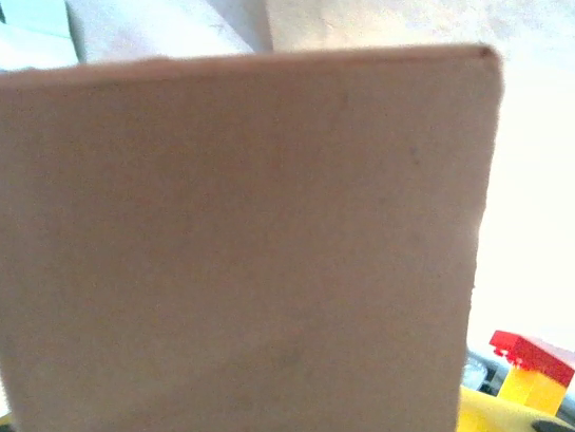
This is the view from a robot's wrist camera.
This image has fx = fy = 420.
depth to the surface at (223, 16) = 15.2 cm.
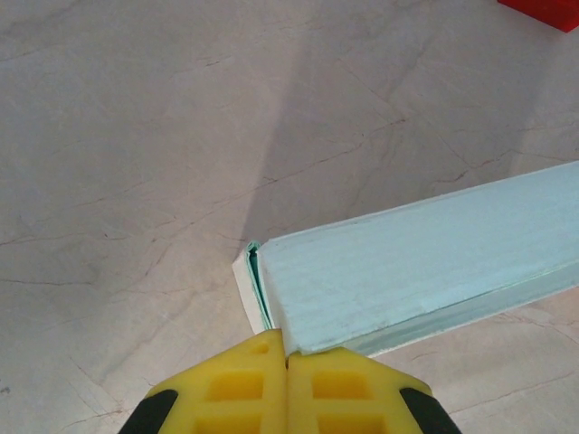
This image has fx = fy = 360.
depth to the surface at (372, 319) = 8.0 cm.
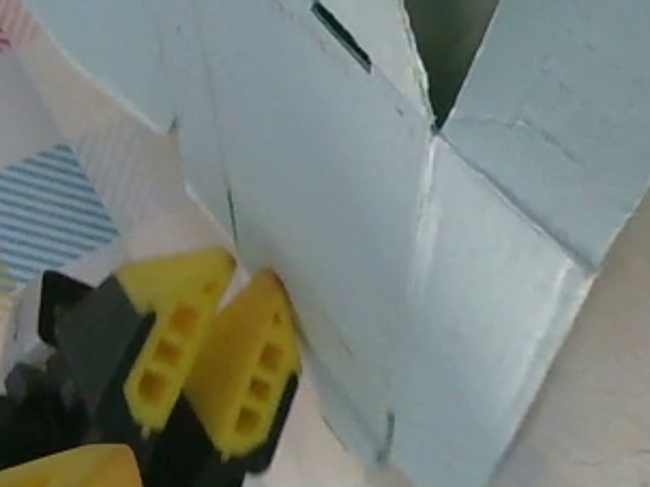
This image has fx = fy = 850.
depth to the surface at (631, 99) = 12.0 cm.
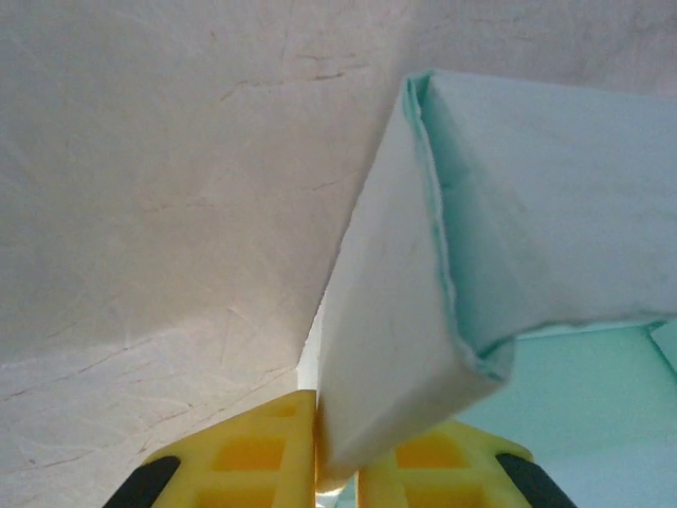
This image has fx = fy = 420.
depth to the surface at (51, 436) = 9.9 cm.
